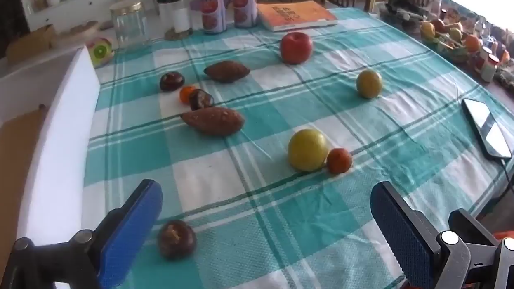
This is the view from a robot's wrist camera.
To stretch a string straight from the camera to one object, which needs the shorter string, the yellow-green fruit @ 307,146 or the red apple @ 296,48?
the yellow-green fruit

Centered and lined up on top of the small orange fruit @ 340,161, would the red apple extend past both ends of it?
yes

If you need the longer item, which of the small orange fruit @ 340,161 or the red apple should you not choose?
the small orange fruit

